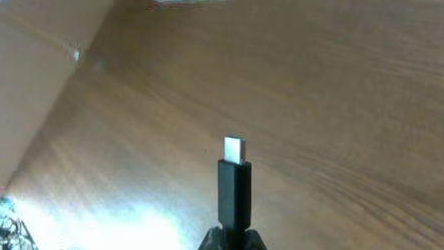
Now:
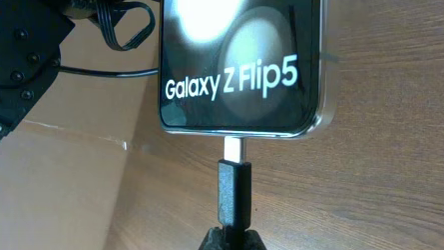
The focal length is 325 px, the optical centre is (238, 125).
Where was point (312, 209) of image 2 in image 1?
[255, 160]
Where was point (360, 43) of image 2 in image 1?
[337, 36]
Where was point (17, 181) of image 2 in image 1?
out of view
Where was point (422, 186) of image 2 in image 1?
[348, 162]
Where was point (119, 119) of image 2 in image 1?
[77, 27]
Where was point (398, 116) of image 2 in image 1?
[348, 105]
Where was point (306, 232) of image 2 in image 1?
hidden
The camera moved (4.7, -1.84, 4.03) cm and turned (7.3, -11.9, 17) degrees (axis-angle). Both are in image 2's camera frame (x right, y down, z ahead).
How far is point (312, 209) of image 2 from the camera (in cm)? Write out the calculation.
In image 1: (255, 160)
Lens distortion: small
Corrected for the turn = (255, 160) rotated by (-7.3, 11.9, -17) degrees = (341, 187)
Shift in x = 341 - 312 = 29 px
Pixels from centre = 341 - 238 = 103 px
Depth = (focal length × move right - pixels from centre × move ahead) / shift = (325 × 4.7 - 103 × 4.03) / 29 = (1527.5 - 415.09) / 29 = 1112.41 / 29 = 38.4 cm
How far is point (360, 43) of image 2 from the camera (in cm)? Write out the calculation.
In image 1: (337, 36)
Lens distortion: small
Corrected for the turn = (337, 36) rotated by (-7.3, 11.9, -17) degrees = (384, 37)
Shift in x = 384 - 360 = 24 px
Pixels from centre = 384 - 238 = 146 px
Depth = (focal length × move right - pixels from centre × move ahead) / shift = (325 × 4.7 - 146 × 4.03) / 24 = (1527.5 - 588.38) / 24 = 939.12 / 24 = 39.1 cm
